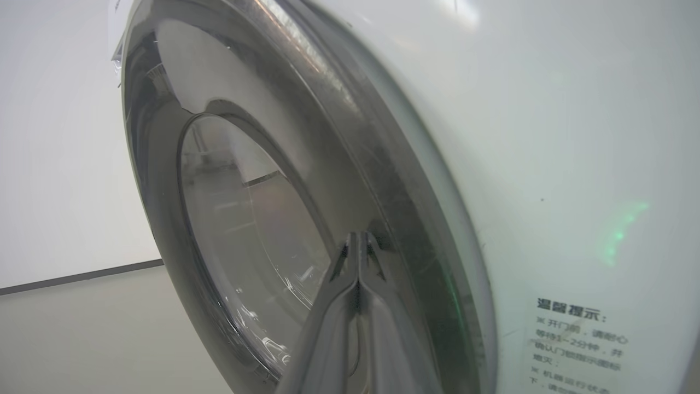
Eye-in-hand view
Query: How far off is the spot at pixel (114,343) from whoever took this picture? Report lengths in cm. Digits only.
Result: 86.1
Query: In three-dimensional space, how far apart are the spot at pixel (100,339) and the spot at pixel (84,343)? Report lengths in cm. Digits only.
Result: 5.0
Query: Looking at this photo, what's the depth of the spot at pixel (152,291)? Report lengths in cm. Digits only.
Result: 113.7
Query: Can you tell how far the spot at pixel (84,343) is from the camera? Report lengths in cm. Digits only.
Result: 86.6
